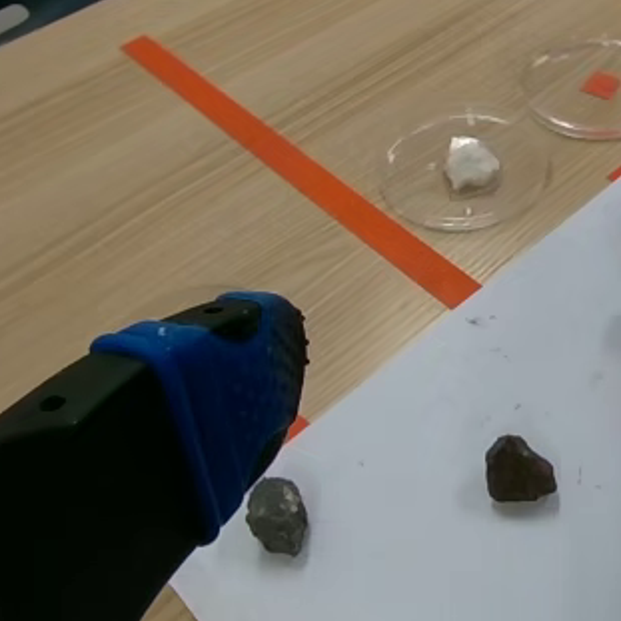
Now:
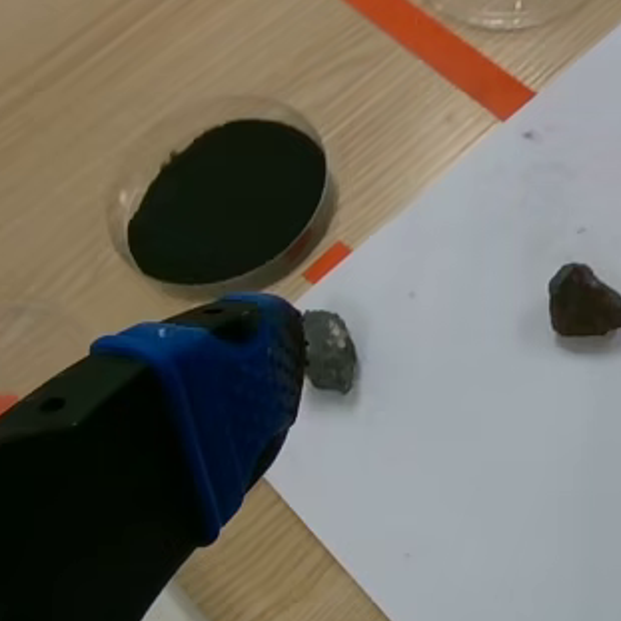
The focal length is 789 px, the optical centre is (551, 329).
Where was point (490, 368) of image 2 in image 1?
[430, 532]
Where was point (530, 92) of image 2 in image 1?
[476, 285]
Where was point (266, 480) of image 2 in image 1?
out of view
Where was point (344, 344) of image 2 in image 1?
[296, 508]
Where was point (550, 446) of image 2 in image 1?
[483, 605]
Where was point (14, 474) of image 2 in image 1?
on the gripper
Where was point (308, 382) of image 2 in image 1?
[260, 545]
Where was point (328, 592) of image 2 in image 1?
out of view
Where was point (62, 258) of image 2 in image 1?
hidden
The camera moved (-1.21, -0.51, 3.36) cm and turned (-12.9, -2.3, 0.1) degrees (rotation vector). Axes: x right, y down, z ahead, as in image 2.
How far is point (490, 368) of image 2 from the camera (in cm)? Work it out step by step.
In image 1: (430, 532)
Lens distortion: small
Corrected for the turn = (430, 532) rotated by (12.9, 2.3, -0.1) degrees = (466, 350)
Shift in x = 466 - 490 = -24 px
Pixels from centre = 466 - 551 = -85 px
Depth = (focal length * move right - pixels from centre * move ahead) / shift = (789 * (-1.21) - (-85) * 3.36) / (-24) = (-954.69 - (-285.6)) / (-24) = -669.09 / (-24) = 27.9 cm
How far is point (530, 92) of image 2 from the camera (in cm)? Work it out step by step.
In image 1: (476, 285)
Lens distortion: small
Corrected for the turn = (476, 285) rotated by (12.9, 2.3, -0.1) degrees = (505, 102)
Shift in x = 505 - 530 = -25 px
Pixels from centre = 505 - 551 = -46 px
Depth = (focal length * move right - pixels from centre * move ahead) / shift = (789 * (-1.21) - (-46) * 3.36) / (-25) = (-954.69 - (-154.56)) / (-25) = -800.13 / (-25) = 32.0 cm
